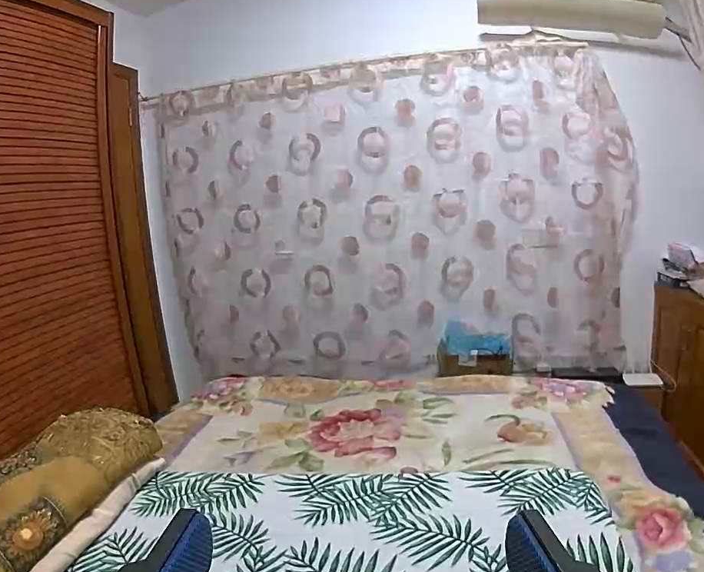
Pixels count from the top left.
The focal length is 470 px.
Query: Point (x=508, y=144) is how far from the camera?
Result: About 197 centimeters
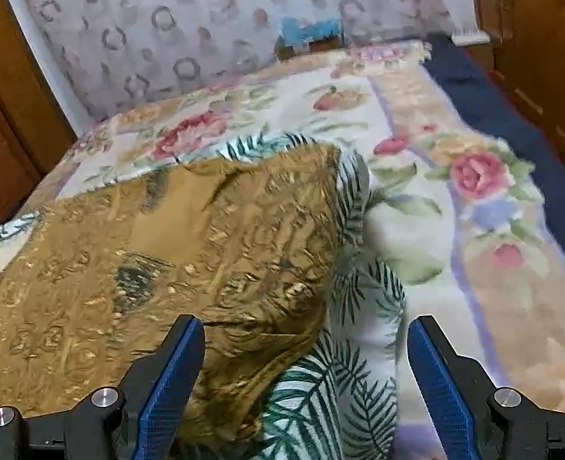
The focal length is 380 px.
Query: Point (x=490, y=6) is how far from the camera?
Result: About 137 centimeters
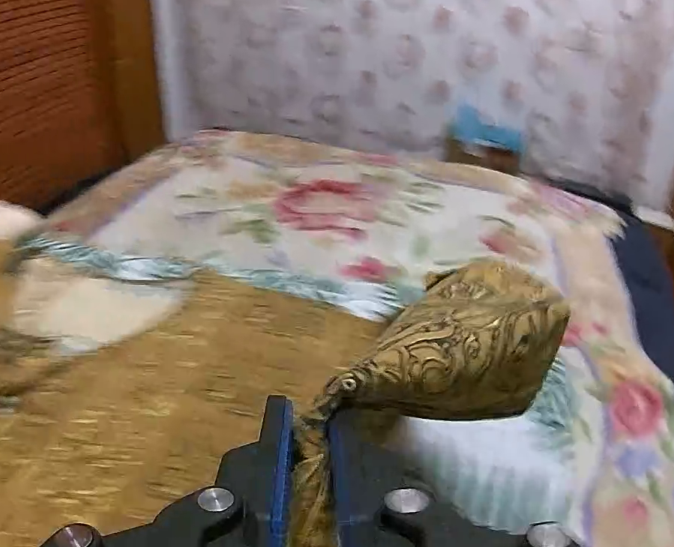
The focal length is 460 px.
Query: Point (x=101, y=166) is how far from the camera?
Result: About 124 centimeters
